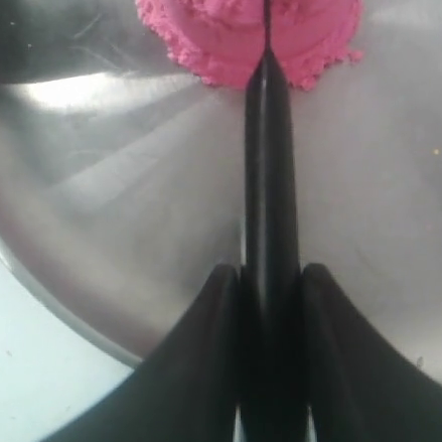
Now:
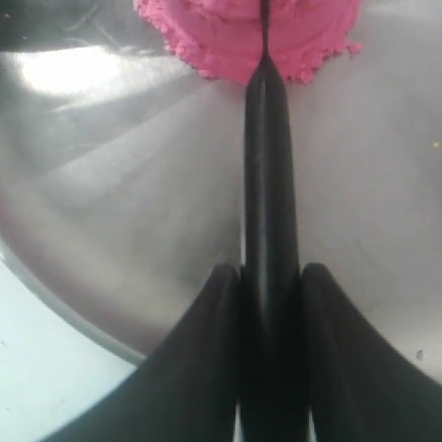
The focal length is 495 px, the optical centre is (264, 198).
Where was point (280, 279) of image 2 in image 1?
on the gripper
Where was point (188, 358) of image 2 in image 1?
on the gripper
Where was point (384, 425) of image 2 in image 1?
on the gripper
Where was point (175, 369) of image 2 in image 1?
on the gripper
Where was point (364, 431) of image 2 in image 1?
on the gripper
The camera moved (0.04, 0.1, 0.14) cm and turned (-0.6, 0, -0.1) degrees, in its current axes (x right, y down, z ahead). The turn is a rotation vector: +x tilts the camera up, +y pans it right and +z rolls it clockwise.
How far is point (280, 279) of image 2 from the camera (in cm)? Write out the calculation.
In image 1: it moves with the camera, so can't triangulate
Depth by eye ≈ 10.9 cm
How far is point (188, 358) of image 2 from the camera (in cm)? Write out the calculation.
In image 1: it moves with the camera, so can't triangulate
Depth by eye ≈ 8.2 cm
